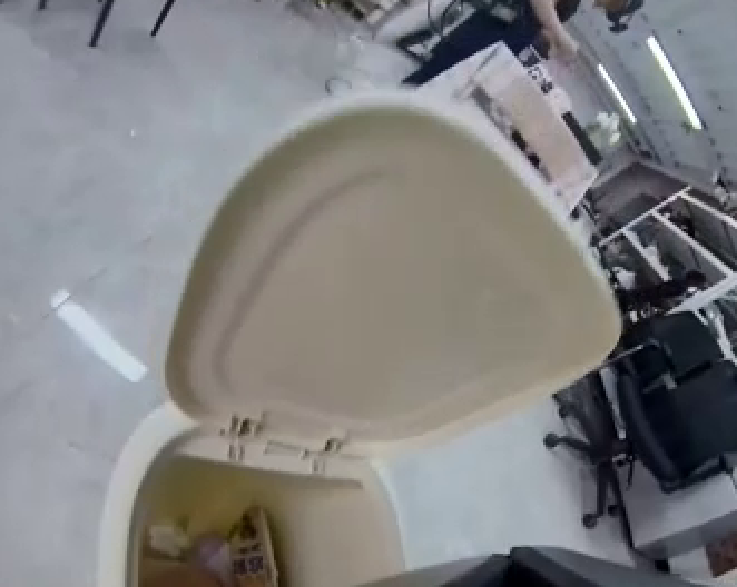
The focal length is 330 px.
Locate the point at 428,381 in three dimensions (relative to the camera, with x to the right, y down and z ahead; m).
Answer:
(0.036, 0.054, 0.204)

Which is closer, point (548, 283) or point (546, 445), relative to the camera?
point (548, 283)

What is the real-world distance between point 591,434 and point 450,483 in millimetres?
1188

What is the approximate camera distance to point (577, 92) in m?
4.066

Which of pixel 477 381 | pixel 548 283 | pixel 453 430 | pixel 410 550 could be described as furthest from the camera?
pixel 410 550

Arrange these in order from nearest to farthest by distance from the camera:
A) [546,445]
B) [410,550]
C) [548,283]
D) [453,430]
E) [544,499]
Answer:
1. [548,283]
2. [453,430]
3. [410,550]
4. [544,499]
5. [546,445]

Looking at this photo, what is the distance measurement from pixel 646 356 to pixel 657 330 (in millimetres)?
304

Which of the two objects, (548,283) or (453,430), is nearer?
(548,283)

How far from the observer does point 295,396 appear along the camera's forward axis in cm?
22.5

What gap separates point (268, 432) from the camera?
0.234 metres

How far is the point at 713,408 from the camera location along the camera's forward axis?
0.956 meters

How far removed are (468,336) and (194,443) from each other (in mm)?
181

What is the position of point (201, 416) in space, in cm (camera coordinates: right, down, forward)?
(-10.9, 7.0, 20.9)

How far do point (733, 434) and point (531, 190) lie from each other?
5.952 feet

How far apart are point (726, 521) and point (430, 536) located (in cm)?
161.9

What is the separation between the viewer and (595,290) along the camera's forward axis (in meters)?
0.118

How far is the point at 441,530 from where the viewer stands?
0.660 m

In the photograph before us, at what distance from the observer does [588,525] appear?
3.020 ft

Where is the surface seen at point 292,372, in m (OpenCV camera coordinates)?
(-0.046, 0.044, 0.203)

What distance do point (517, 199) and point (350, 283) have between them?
7.7 cm

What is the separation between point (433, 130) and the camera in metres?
0.094

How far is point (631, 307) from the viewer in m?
1.669

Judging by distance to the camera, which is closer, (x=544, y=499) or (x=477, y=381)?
(x=477, y=381)
